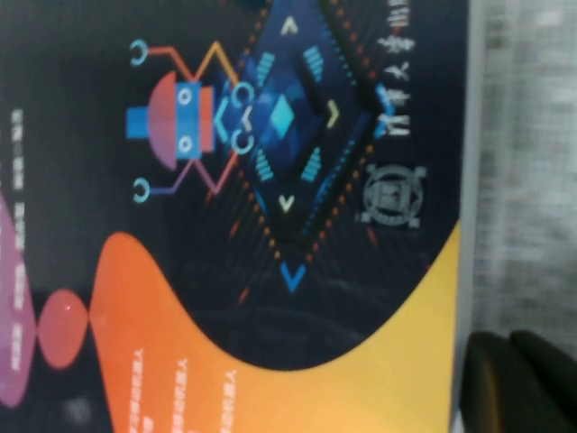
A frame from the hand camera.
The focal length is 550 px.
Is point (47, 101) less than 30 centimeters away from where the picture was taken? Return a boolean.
true
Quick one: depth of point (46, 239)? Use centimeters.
18.1 centimeters
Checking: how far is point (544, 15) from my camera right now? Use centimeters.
12.1 centimeters
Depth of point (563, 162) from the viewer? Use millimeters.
121 millimeters
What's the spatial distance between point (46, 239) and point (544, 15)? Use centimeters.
15.7 centimeters
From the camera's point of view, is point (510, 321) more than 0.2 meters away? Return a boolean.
false
